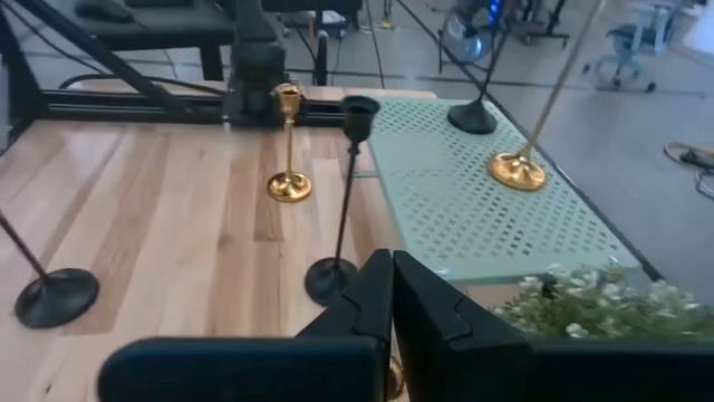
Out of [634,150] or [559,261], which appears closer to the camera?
[559,261]

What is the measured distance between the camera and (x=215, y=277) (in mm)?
417

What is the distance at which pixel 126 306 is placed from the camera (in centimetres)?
37.7

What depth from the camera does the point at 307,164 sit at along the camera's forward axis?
0.60 metres

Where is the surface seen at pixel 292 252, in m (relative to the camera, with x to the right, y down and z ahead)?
(-0.083, 0.063, 0.459)

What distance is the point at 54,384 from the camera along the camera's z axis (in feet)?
1.03

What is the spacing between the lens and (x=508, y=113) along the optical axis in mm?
2693

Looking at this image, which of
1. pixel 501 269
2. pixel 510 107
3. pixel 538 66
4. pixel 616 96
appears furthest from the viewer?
pixel 538 66

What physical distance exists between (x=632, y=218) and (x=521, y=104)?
50.85 inches

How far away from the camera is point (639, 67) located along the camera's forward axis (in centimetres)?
372.1

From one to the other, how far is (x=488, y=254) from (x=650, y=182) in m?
2.52

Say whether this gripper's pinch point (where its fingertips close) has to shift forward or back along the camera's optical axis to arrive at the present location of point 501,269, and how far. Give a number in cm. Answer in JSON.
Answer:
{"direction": "forward", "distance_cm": 19.0}

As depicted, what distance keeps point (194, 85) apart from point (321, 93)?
0.866 feet

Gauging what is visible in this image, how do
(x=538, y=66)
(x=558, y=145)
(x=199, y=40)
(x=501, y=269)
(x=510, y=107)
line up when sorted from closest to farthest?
(x=501, y=269), (x=199, y=40), (x=558, y=145), (x=510, y=107), (x=538, y=66)

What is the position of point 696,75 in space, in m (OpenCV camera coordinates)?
(3.563, -1.347, 3.763)

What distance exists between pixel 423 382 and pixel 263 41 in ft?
2.07

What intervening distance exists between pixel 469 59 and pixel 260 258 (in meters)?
3.44

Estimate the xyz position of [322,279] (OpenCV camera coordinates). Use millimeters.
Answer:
(-40, 87, 414)

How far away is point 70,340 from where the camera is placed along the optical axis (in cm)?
34.4

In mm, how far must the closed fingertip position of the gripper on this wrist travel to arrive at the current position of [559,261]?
264

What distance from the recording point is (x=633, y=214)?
6.302ft

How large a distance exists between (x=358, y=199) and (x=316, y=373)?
52.0 centimetres

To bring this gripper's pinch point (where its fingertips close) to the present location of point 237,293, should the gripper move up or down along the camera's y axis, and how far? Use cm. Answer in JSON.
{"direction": "down", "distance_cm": 8.2}

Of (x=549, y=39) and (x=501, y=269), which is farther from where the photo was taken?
(x=549, y=39)

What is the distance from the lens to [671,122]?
290.3 cm

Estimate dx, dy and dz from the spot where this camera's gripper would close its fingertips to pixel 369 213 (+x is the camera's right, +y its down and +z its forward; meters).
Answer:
(0.007, -0.003, 0.421)

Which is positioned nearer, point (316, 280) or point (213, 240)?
point (316, 280)
